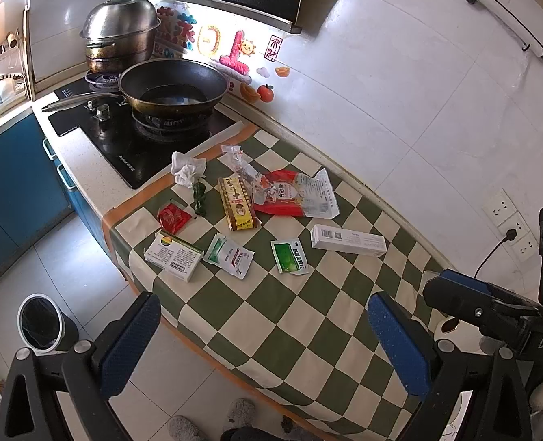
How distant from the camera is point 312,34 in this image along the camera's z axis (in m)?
0.49

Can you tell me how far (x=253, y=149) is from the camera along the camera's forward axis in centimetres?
66.8

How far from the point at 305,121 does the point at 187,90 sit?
37.2 cm

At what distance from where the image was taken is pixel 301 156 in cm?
71.1

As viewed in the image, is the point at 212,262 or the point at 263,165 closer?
the point at 212,262

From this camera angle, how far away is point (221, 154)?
2.047ft

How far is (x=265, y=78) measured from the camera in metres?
0.65

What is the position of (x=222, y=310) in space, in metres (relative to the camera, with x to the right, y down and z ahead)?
(-0.087, 0.162, 0.418)

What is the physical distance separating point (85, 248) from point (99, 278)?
7.82 inches

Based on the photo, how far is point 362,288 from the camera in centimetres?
52.6

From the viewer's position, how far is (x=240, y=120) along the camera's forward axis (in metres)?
0.73

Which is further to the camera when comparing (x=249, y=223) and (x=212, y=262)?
(x=249, y=223)

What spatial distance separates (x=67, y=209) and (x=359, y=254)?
144.3 centimetres

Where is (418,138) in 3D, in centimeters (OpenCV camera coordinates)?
(36.9, -20.2, 51.2)

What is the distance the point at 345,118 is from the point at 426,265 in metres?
0.48

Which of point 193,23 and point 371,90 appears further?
point 193,23

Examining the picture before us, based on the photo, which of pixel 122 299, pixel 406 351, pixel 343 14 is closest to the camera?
pixel 406 351

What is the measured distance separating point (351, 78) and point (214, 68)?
0.40 m

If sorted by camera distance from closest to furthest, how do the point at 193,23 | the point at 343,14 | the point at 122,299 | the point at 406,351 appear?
the point at 406,351 → the point at 343,14 → the point at 193,23 → the point at 122,299

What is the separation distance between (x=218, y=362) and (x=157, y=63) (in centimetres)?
82.3

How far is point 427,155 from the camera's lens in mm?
522

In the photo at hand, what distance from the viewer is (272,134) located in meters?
0.74

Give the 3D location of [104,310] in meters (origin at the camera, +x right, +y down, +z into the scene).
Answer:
(-0.799, 0.439, 0.932)
